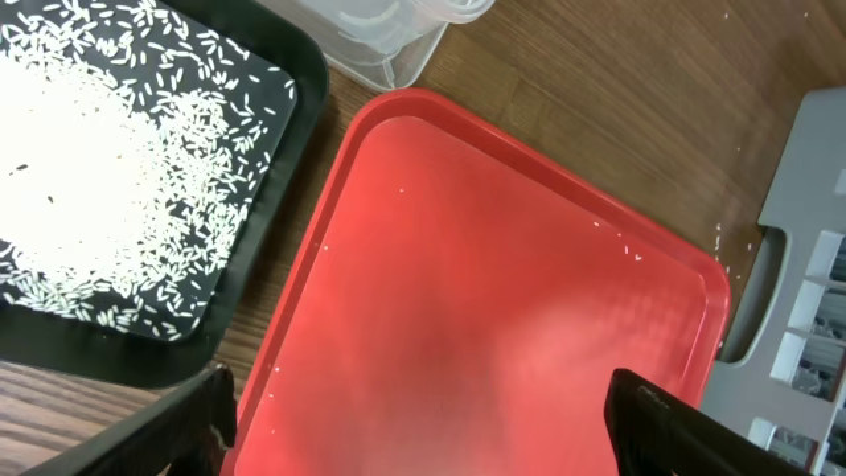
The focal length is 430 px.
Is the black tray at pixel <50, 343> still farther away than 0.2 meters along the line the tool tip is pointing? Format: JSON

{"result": false}

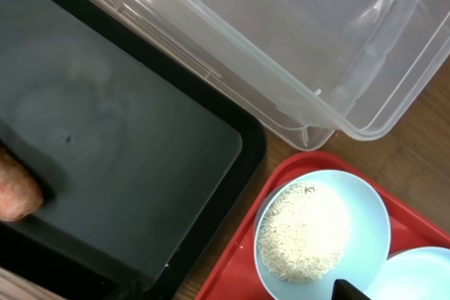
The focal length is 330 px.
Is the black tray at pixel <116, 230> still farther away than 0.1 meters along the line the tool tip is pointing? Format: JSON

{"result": true}

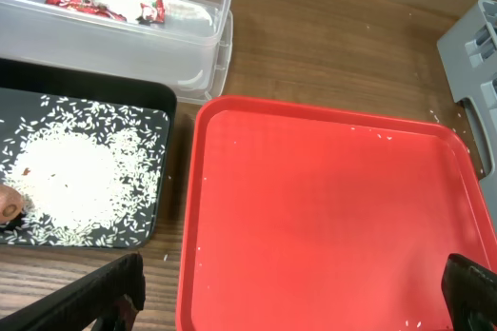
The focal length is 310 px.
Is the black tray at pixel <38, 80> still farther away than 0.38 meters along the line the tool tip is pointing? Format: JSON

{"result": false}

